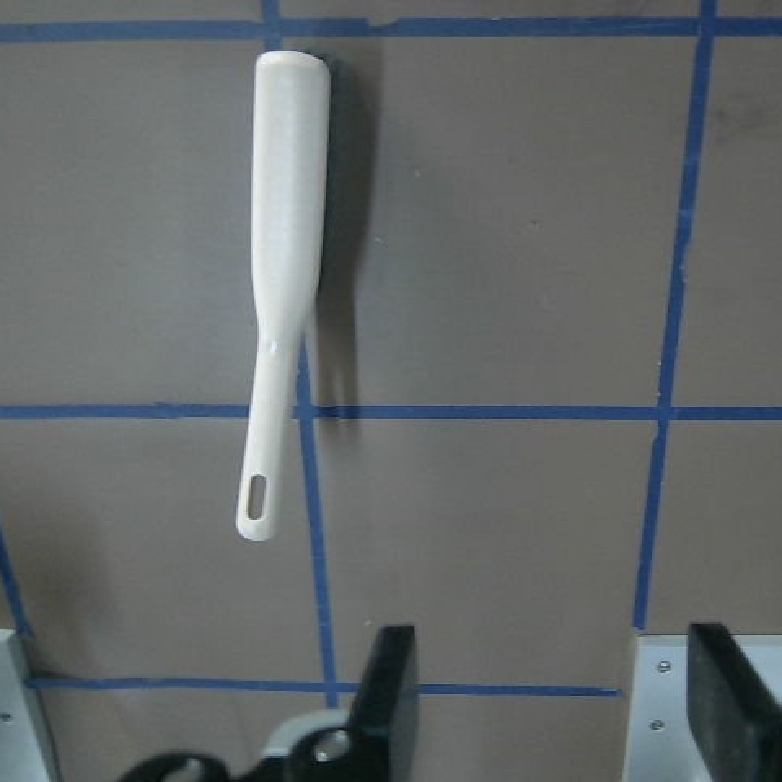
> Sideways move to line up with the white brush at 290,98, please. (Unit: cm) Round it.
12 centimeters to the left
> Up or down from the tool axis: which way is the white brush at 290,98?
up
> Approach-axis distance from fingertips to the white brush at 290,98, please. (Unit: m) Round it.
about 0.25 meters
